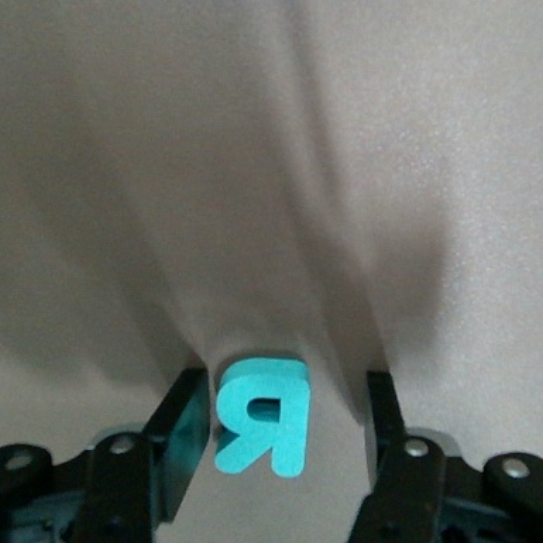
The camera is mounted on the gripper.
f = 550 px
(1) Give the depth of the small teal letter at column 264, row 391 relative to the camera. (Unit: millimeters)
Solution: approx. 143 millimeters
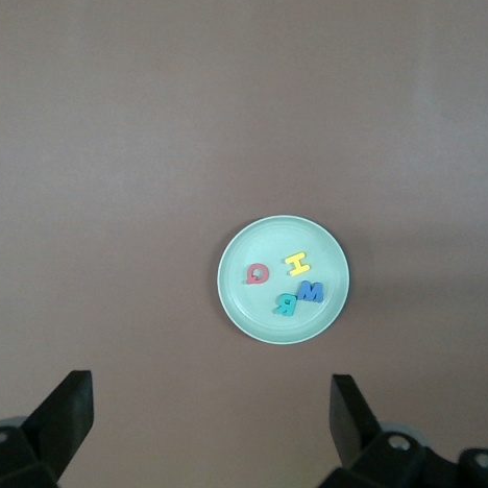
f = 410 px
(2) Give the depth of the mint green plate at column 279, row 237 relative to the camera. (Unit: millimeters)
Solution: approx. 629 millimeters
